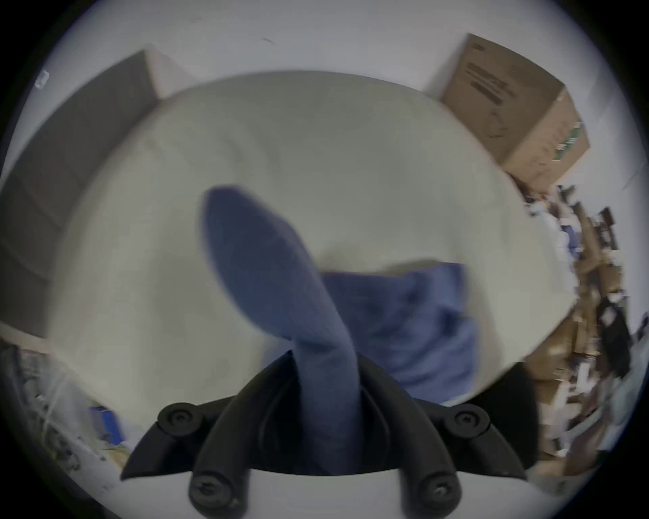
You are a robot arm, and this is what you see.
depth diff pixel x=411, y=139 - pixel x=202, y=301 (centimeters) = 20
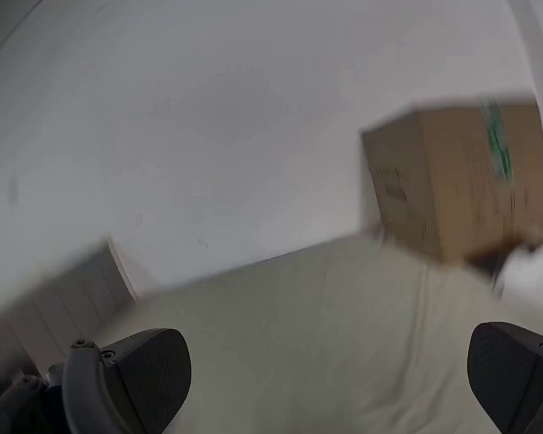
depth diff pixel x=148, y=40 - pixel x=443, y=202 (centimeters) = 56
